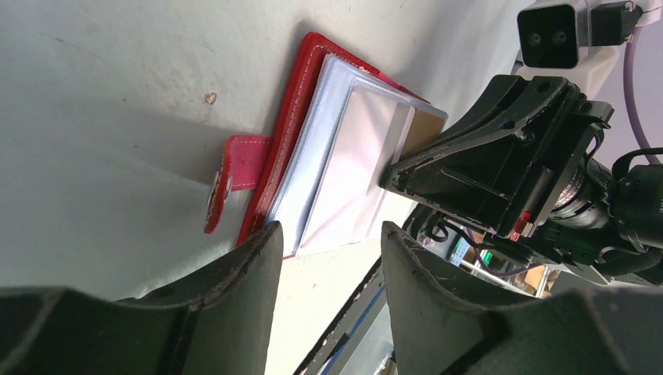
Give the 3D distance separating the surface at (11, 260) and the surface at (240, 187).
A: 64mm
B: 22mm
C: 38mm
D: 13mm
A
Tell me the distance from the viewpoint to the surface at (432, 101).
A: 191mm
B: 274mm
B
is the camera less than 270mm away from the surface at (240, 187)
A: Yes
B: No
A
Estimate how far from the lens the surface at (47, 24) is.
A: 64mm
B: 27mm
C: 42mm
A
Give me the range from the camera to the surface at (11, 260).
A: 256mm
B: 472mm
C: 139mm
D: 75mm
D
